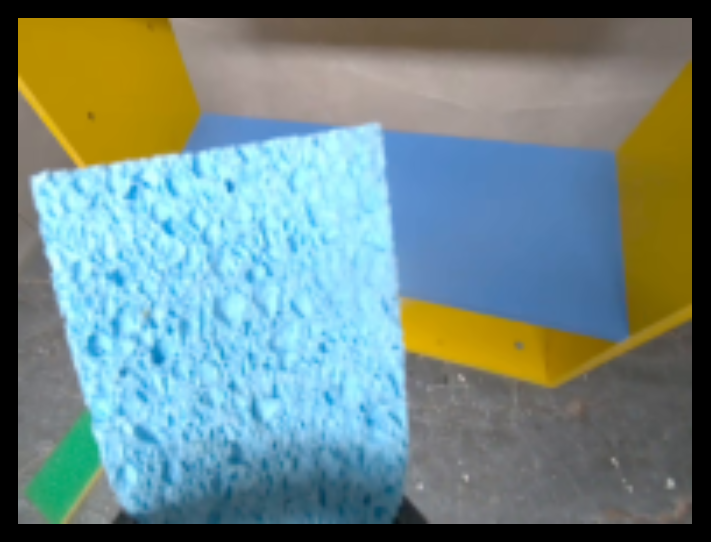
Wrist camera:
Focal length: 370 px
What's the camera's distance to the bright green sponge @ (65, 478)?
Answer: Looks like 37.1 centimeters.
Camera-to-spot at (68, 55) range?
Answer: Maybe 27.7 centimeters.
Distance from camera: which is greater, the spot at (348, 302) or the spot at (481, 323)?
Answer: I'd go with the spot at (481, 323).
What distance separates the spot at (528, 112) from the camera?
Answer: About 62.1 centimeters.
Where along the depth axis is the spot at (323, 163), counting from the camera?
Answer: I'd say 7.7 centimeters.
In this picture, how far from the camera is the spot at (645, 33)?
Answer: 52.8 centimeters, roughly.
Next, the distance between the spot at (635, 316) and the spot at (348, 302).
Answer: Straight line: 36.4 centimeters.
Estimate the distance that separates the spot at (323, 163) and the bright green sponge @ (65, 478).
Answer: That's roughly 52.5 centimeters.
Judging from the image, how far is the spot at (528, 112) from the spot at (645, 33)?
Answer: It's about 12.8 centimeters.
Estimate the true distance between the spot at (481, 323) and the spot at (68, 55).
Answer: Looks like 51.0 centimeters.
